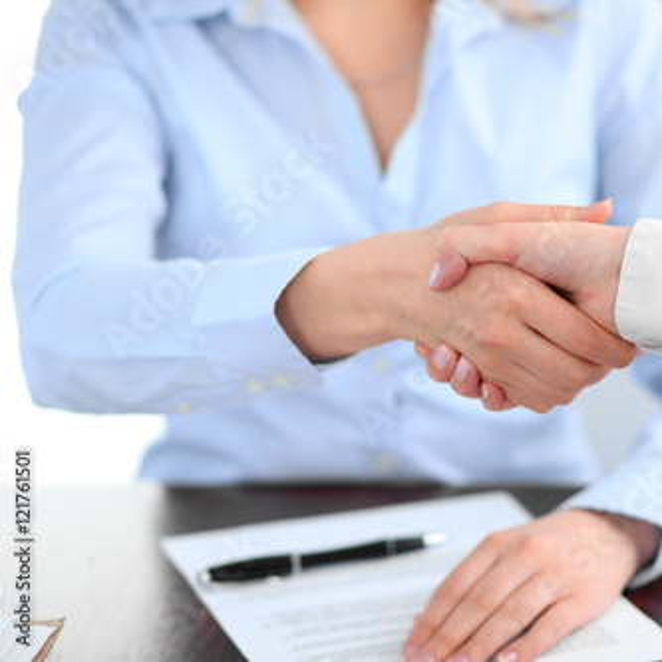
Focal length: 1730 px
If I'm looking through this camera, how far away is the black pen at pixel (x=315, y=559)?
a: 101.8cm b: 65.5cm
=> a
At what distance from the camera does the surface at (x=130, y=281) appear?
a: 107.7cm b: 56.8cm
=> a
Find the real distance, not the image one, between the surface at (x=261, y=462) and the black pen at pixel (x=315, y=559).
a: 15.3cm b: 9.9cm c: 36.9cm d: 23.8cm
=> d
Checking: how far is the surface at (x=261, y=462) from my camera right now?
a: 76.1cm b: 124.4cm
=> b
